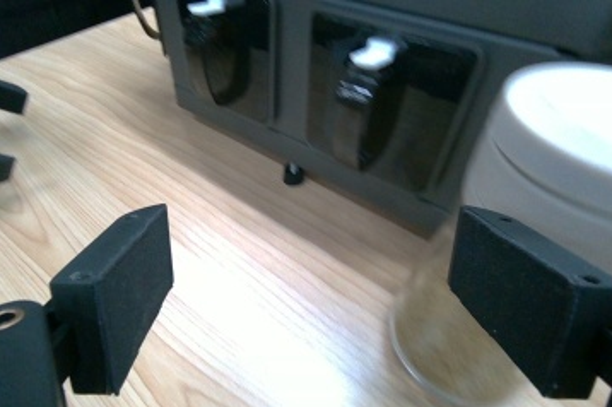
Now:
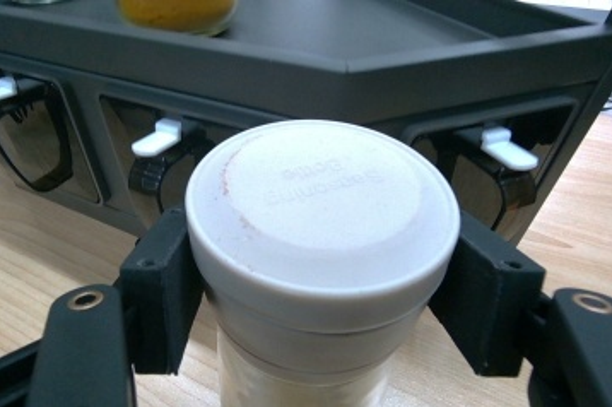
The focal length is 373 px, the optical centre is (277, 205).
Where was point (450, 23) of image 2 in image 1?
out of view
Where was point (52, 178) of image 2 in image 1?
[224, 96]
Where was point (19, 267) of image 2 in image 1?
[179, 174]
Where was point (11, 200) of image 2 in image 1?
[167, 118]
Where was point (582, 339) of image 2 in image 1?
on the gripper
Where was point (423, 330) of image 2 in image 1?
hidden
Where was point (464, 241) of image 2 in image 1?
on the gripper
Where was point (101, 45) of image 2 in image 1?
out of view
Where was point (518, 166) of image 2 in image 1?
out of view
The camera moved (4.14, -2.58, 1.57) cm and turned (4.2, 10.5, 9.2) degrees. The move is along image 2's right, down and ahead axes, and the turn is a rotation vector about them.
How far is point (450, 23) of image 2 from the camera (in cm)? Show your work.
Match in image 1: out of view, so can't triangulate
Depth by eye ≈ 19.7 cm
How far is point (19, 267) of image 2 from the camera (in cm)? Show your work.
Match in image 1: (179, 174)
Lens distortion: small
Corrected for the turn = (179, 174) rotated by (-4.2, -10.5, -9.2) degrees = (100, 223)
Shift in x = 100 - 19 = 81 px
Pixels from centre = 100 - 277 = -177 px
Depth = (focal length · move right - pixels from centre · move ahead) / shift = (373 · 4.14 - (-177) · 1.57) / 81 = (1544.22 - (-277.89)) / 81 = 1822.11 / 81 = 22.5 cm
